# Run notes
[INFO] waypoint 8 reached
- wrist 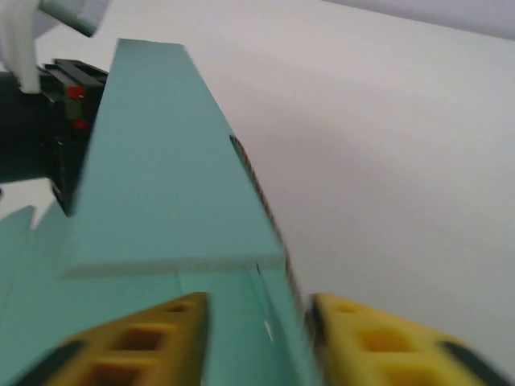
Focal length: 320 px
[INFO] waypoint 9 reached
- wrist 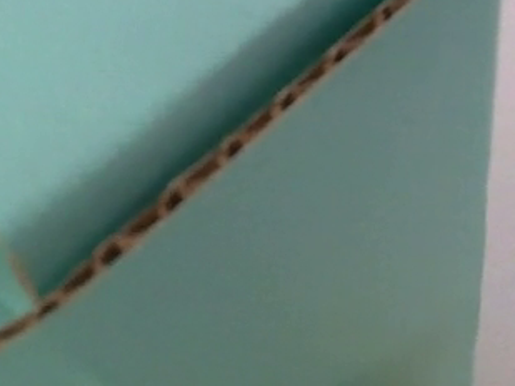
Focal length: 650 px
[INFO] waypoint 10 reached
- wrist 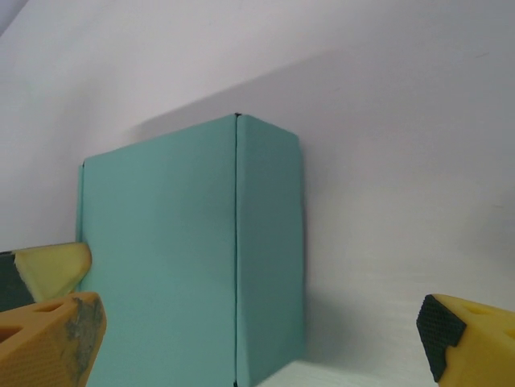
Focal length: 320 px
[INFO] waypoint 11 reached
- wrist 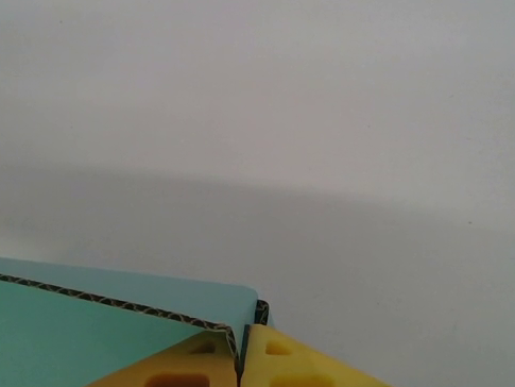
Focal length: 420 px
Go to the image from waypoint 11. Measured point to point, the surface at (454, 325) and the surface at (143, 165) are 0.197 meters apart.
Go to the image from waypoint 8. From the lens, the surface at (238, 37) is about 0.483 meters away.
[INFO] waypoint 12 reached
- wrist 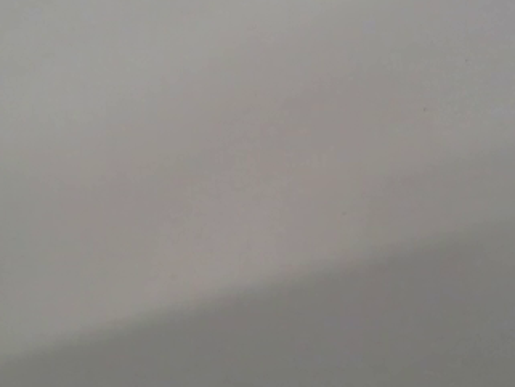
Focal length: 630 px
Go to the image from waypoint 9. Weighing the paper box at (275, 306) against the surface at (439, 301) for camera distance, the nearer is the paper box at (275, 306).
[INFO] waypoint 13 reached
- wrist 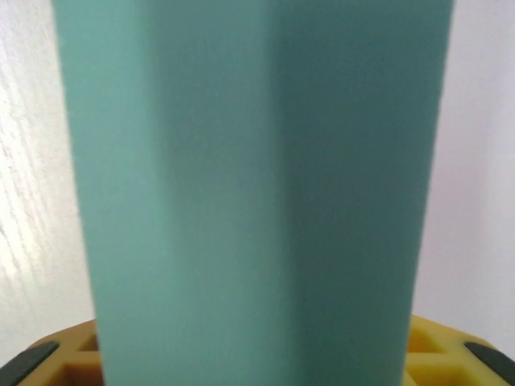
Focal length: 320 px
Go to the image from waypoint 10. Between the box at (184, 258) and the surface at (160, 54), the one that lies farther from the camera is the surface at (160, 54).
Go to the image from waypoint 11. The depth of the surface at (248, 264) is 0.224 meters.
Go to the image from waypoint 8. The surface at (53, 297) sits 0.263 meters from the camera.
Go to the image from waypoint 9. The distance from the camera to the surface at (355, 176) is 0.061 meters.
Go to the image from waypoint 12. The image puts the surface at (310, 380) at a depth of 0.203 meters.
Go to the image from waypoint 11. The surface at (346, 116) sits 0.268 meters from the camera.
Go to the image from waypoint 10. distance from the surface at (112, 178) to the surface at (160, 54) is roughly 0.107 meters
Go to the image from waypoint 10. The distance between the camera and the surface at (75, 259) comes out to 0.191 meters.
